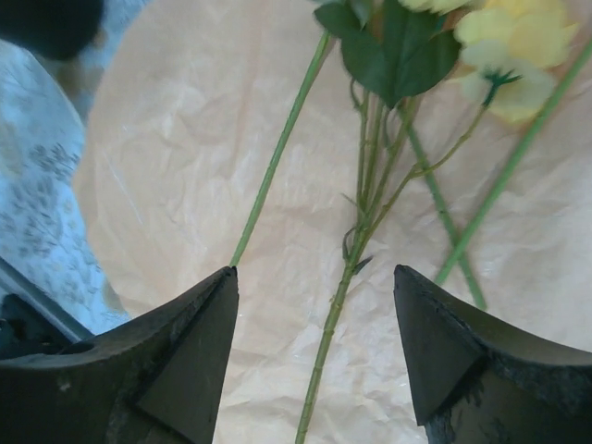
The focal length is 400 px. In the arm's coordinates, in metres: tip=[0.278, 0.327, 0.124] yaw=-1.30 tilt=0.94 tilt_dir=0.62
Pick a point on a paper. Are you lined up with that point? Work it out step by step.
Paper: pixel (586, 250)
Where the gripper would land if lowered vertically: (397, 252)
Error right in the picture ≈ 0.102 m
Error up in the picture ≈ 0.004 m
Picture right, in the arm's axes = (cos(yaw), sin(yaw)) = (cos(-1.30), sin(-1.30)) = (0.267, -0.964)
Picture up, in the arm's axes = (-sin(yaw), cos(yaw)) = (0.964, 0.267)
Move = error right * picture right + error up * picture up = 0.102 * (0.267, -0.964) + 0.004 * (0.964, 0.267) = (0.031, -0.097) m
Target = tip + move = (0.278, 0.327) + (0.031, -0.097) = (0.309, 0.230) m
Distance to move = sqrt(0.031^2 + (-0.097)^2) = 0.102 m
Lined up (within 0.02 m)? 0.102 >= 0.02, so no
